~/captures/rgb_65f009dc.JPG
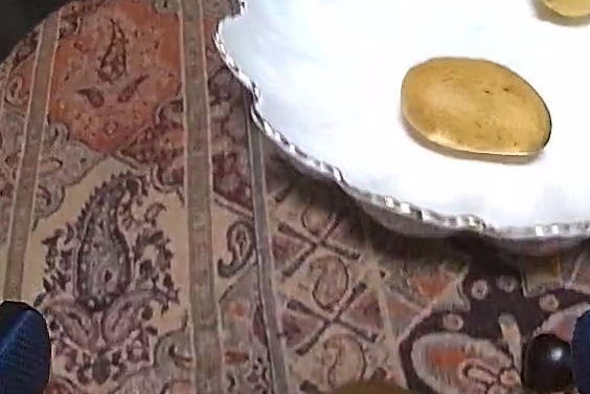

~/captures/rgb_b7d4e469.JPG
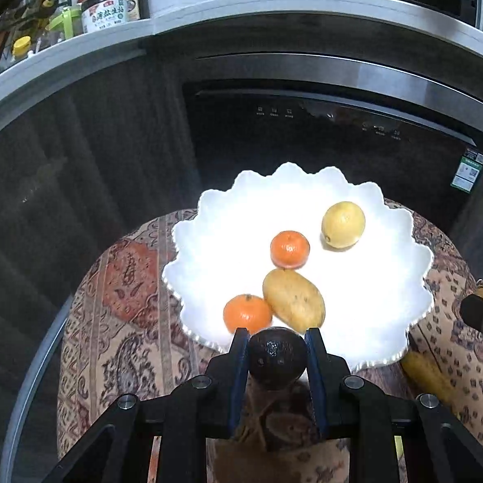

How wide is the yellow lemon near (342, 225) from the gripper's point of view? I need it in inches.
2.1 inches
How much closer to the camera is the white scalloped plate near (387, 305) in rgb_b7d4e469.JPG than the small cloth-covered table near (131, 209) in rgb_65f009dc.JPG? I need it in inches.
2.8 inches
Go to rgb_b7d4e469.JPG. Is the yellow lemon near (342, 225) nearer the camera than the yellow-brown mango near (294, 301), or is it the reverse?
the yellow-brown mango
